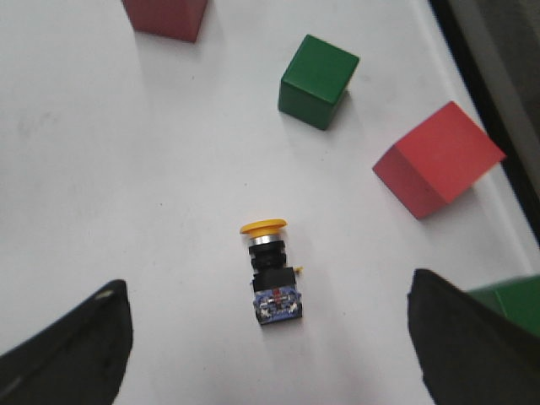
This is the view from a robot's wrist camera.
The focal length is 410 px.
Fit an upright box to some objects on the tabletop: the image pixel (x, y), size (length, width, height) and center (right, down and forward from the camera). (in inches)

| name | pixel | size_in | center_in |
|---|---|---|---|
| red cube | [444, 155] | [2.3, 2.2, 2.4] | [4.9, -1.1, 12.7] |
| green cube | [313, 85] | [1.9, 1.8, 2.0] | [1.4, -3.7, 13.4] |

